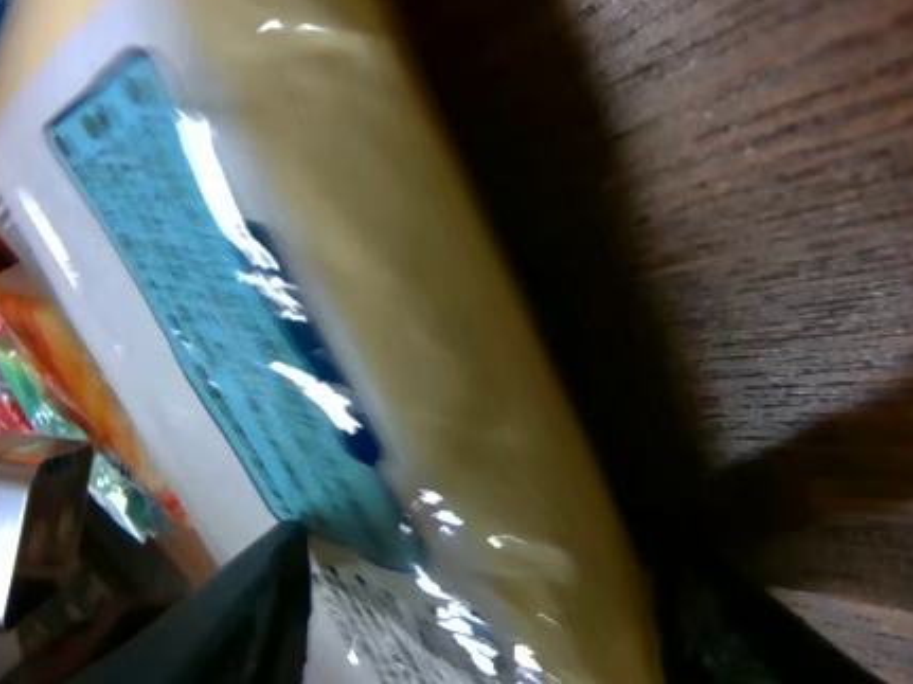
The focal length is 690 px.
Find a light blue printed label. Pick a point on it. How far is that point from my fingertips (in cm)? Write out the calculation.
Where the fingertips would meet: at (485, 553), depth ~ 9.5 cm
Light blue printed label: at (212, 284), depth ~ 8.3 cm
Ahead = object depth - fingertip depth = 8.3 - 9.5 = -1.2 cm
Right of the fingertips ~ -3.3 cm
Down from the fingertips ~ -3.7 cm
Total distance = sqrt(ahead**2 + right**2 + down**2) = sqrt((-1.2)**2 + (-3.3)**2 + (-3.7)**2) = 5.1 cm
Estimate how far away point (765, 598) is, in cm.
7.0
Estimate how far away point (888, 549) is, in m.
0.07
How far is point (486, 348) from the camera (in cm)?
6.9
